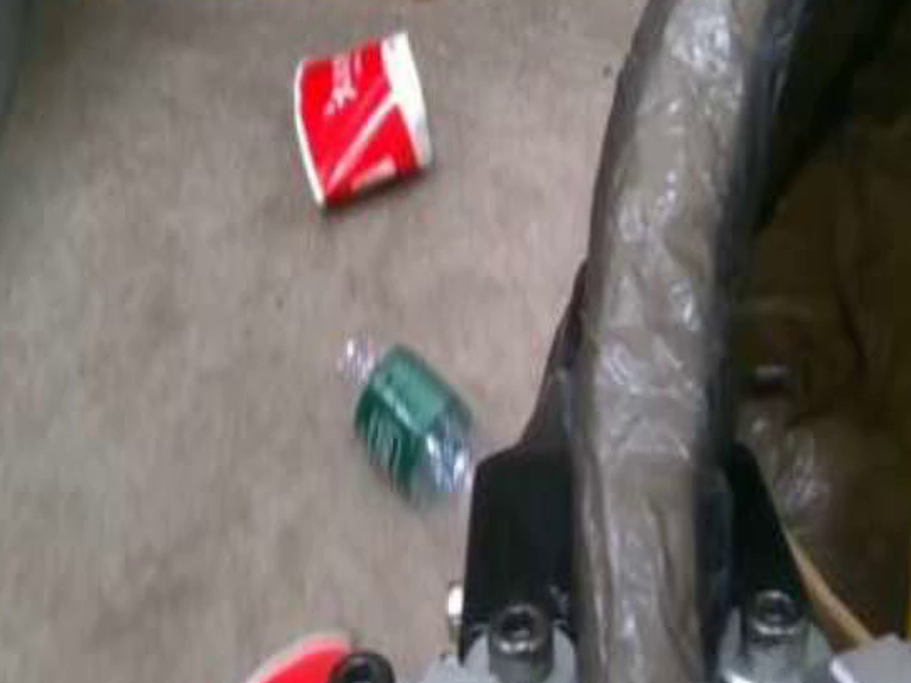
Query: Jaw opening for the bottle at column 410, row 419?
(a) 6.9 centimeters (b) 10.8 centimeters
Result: a
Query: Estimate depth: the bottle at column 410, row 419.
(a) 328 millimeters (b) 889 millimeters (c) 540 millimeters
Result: c
